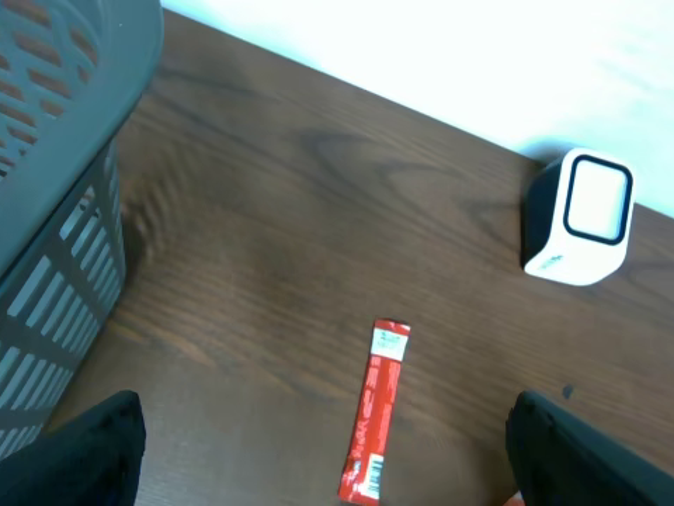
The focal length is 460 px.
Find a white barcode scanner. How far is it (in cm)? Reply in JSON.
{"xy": [579, 198], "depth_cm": 45.4}
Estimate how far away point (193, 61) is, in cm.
49.5
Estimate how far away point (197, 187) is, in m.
0.443
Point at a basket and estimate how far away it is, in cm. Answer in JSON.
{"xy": [10, 78], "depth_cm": 24.7}
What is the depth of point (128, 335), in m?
0.381
